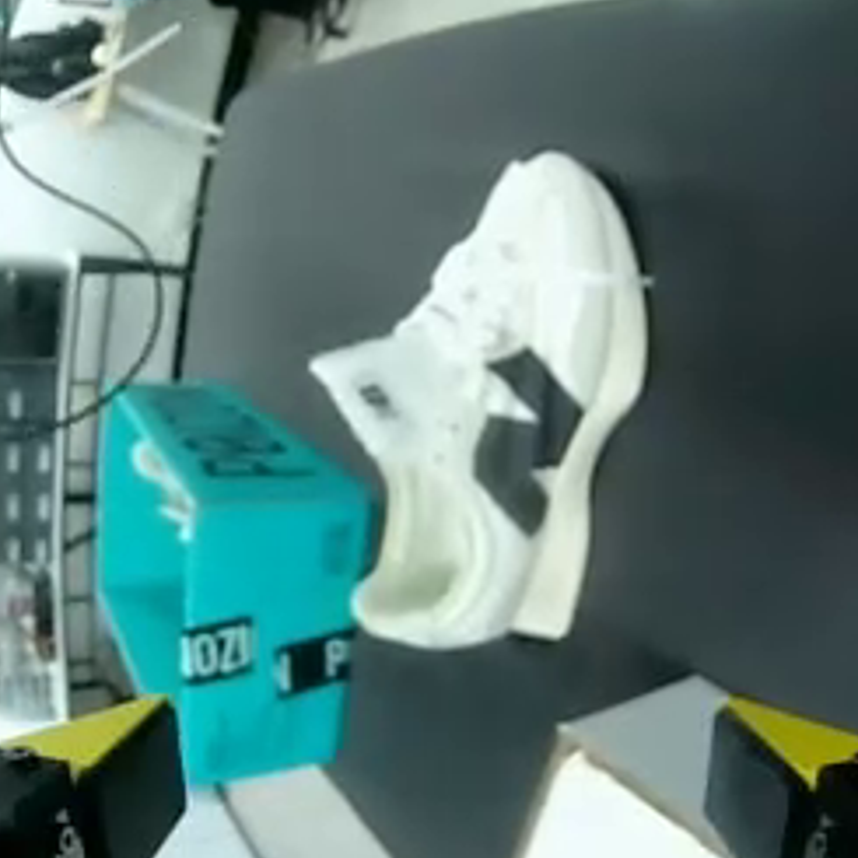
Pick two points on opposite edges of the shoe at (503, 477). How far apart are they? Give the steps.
Physical size: about 23.4 cm
Endpoints: (463, 240), (531, 637)
Size in the image = sqrt((531 - 463)^2 + (637 - 240)^2) = 403 px
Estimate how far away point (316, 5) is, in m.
2.27
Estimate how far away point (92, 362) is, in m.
3.02
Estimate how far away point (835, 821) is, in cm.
6.6
